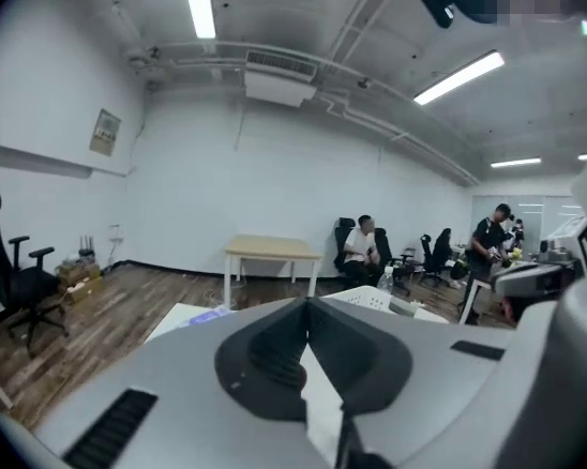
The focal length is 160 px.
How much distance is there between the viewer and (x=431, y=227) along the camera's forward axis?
328.2cm

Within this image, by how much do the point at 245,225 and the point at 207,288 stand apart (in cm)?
108.0

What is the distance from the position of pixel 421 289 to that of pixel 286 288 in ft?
8.395

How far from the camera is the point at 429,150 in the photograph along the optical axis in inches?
95.17

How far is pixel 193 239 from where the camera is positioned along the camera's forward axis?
91.28 inches

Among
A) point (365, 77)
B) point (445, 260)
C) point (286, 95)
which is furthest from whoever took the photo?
point (445, 260)

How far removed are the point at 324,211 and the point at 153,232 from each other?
282.3 centimetres

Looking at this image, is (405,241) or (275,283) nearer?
(275,283)

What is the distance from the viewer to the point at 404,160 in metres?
2.867

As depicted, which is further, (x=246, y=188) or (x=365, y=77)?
(x=246, y=188)

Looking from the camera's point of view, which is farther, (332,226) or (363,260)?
(332,226)

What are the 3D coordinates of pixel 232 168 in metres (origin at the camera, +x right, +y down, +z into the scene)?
(-0.940, -0.998, 2.287)

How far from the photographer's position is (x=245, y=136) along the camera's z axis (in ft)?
7.359

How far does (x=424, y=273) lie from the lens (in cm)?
323.4

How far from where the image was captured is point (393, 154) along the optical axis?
280.0cm

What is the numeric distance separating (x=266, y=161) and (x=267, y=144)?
28.9cm

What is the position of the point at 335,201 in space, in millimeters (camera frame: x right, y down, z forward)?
(734, -564, 2701)

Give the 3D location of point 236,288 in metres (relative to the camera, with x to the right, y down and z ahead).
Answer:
(-0.820, 0.782, 2.232)

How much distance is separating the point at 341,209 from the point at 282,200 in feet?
3.434

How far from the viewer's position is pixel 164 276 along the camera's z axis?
2.093 m

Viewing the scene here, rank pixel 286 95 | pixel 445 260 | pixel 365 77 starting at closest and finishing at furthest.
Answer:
pixel 365 77
pixel 286 95
pixel 445 260

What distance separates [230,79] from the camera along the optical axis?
6.188ft

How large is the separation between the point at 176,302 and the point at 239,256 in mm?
1046
